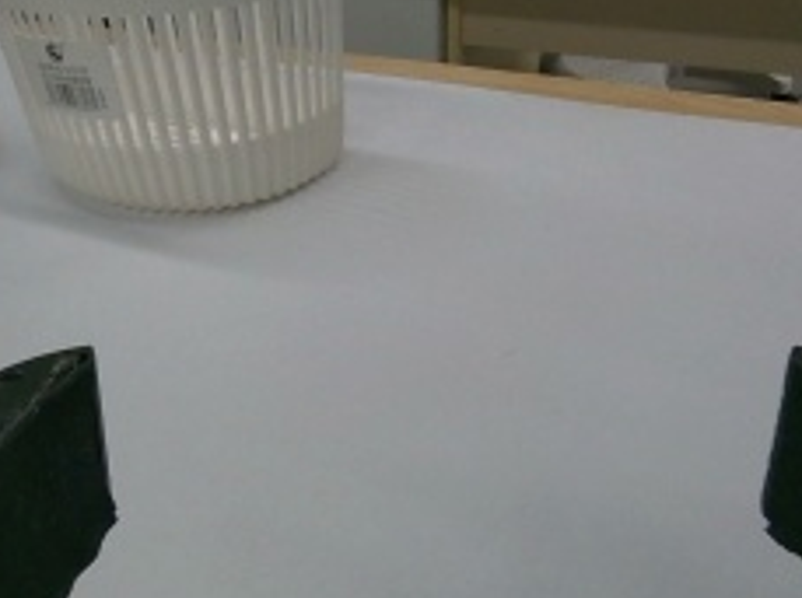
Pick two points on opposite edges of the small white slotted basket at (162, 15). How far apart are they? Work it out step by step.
Physical size ≈ 13.5 cm
Opposite edges: (8, 61), (341, 61)
Size in the image = 341 − 8 = 333 px
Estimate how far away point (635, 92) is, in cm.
47.2
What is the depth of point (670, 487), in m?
0.189
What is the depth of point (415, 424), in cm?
21.2
